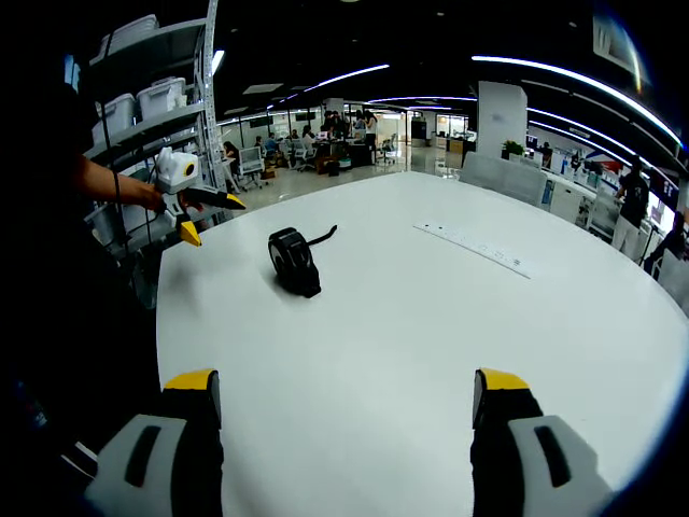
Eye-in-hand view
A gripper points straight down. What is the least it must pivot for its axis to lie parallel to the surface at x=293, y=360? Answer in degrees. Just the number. 90
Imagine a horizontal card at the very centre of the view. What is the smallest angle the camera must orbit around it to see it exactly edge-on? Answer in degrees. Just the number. 32
